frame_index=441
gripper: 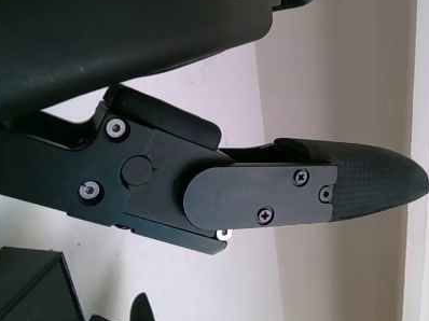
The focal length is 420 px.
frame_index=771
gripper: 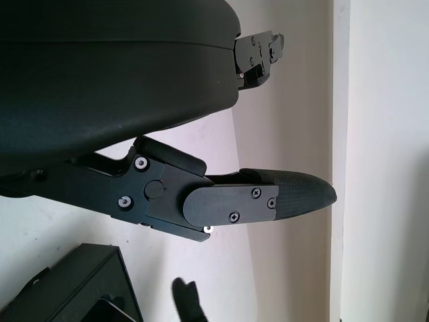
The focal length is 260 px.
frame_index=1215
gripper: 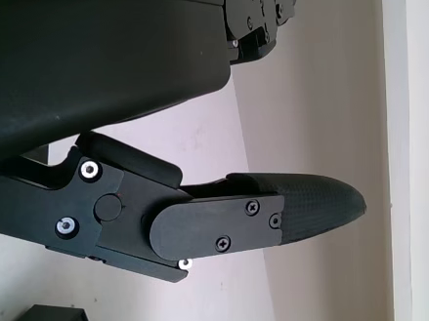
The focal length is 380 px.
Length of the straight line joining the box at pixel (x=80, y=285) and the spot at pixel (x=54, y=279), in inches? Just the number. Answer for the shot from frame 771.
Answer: 0.8
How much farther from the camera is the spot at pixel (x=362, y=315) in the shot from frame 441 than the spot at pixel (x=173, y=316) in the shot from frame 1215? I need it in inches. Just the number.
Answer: 13.7
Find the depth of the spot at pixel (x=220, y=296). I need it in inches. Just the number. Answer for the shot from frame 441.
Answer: 16.6
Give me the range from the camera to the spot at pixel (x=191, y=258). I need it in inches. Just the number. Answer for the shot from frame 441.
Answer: 14.2
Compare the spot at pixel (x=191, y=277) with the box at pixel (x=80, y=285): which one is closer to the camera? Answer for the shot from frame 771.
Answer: box at pixel (x=80, y=285)
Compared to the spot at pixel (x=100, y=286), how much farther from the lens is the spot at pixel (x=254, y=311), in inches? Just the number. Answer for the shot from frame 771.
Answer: 18.4
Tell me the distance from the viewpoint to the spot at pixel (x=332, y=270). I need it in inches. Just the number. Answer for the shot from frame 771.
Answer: 23.0
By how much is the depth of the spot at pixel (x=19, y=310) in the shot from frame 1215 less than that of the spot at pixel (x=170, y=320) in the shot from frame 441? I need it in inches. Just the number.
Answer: 6.1
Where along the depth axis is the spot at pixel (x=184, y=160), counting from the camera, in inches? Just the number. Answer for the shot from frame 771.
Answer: 3.5
